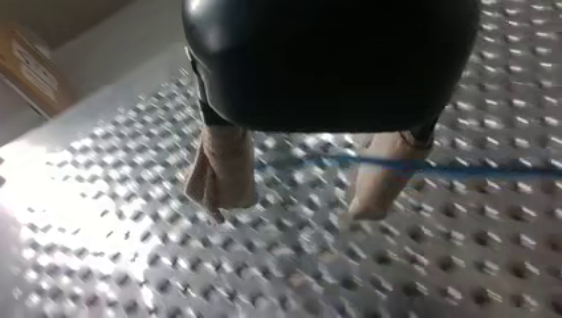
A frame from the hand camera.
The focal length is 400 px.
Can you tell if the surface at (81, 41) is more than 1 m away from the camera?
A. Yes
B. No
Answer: A.
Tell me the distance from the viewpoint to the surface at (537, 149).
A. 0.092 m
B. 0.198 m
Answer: B.
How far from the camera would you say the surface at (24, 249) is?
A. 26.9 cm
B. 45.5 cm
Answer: A.
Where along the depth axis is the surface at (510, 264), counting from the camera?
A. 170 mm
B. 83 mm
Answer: A.
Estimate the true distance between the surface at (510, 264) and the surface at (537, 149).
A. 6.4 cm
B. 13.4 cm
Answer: A.
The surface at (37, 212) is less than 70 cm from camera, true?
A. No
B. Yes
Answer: B.
